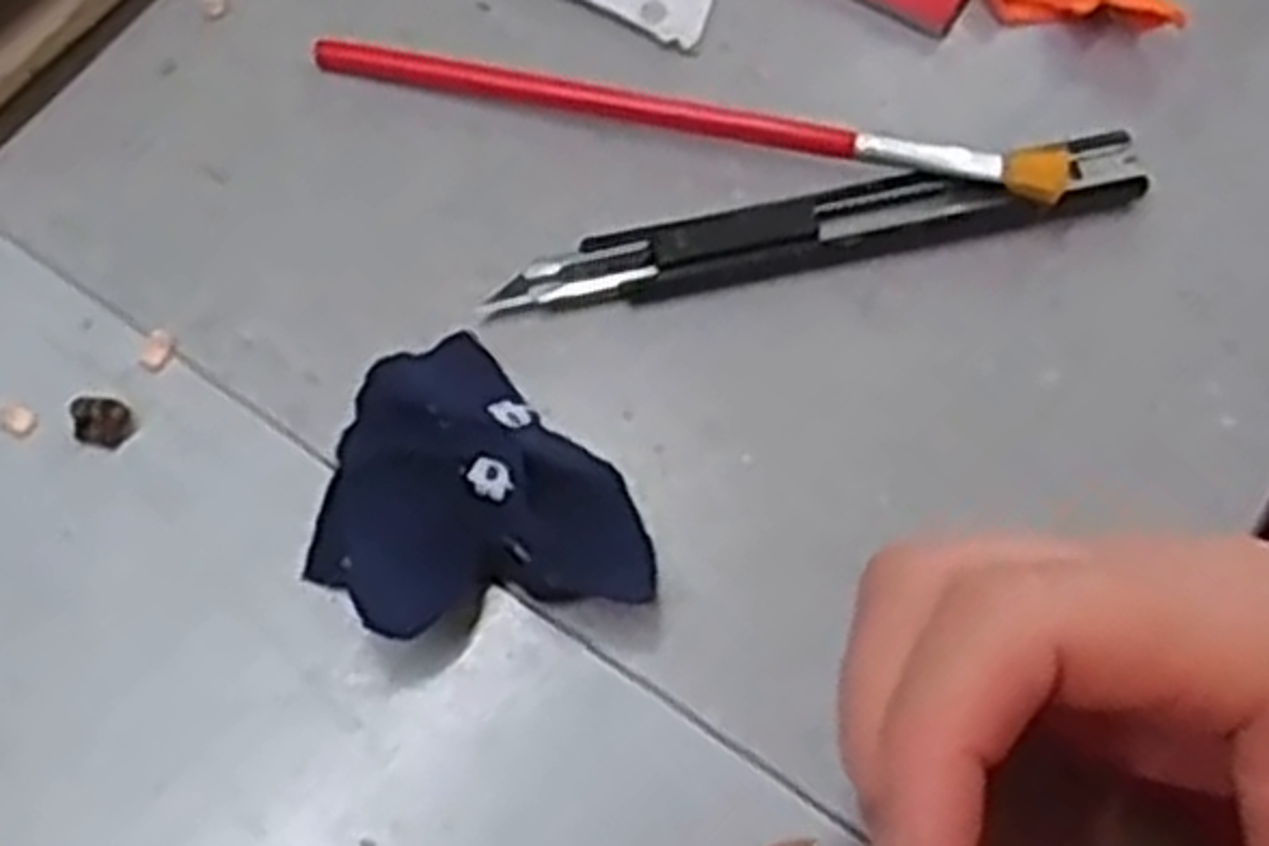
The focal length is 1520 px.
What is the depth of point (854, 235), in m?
0.32
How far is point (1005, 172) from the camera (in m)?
0.33
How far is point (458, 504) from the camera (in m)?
0.28
